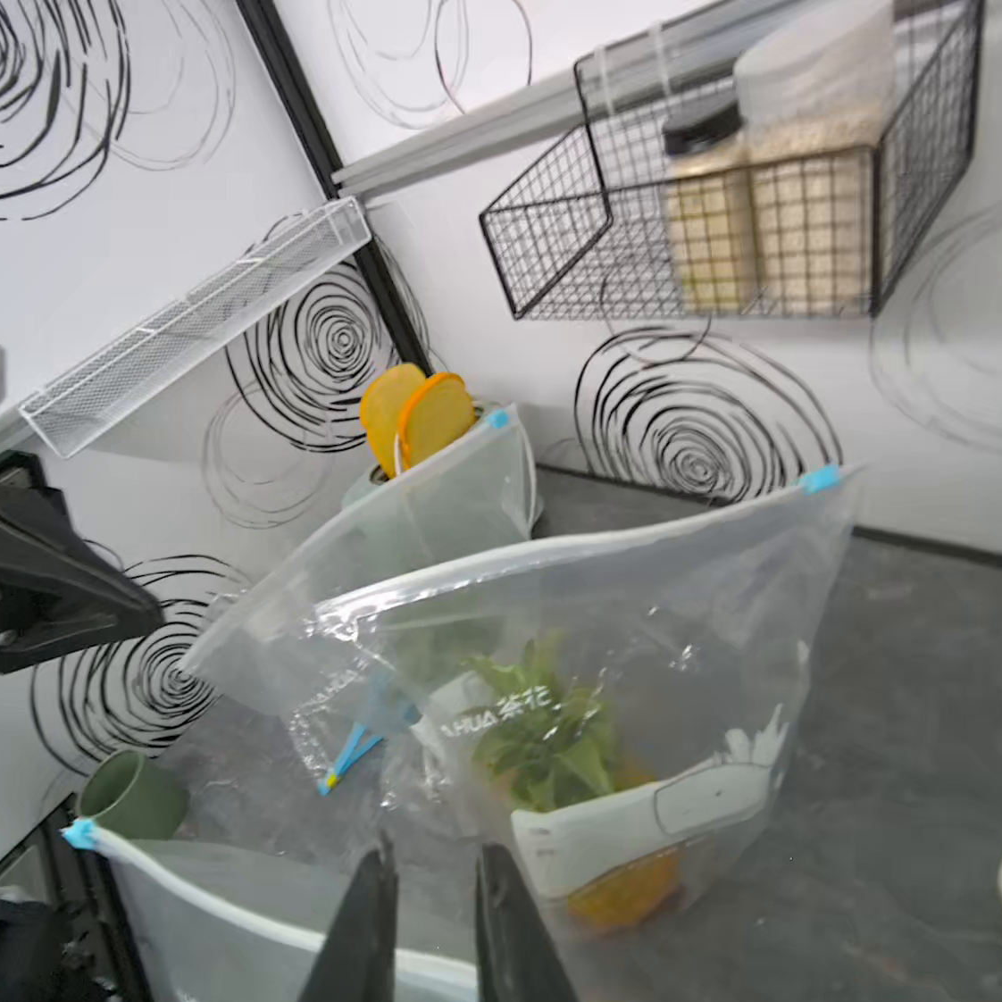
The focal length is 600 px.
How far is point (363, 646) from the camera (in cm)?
31.1
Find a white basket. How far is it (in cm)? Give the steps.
Position in the image: (159, 351)
Edges: (38, 433), (362, 216)
Size in the image = sqrt((362 - 38)**2 + (433 - 216)**2) = 390 px
Physical size ~ 44.3 cm
Distance from the camera = focal length * physical size / size in the image = 600 * 44.3 / 390 = 68.2 cm
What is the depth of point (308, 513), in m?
0.91
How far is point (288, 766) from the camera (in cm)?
66.1
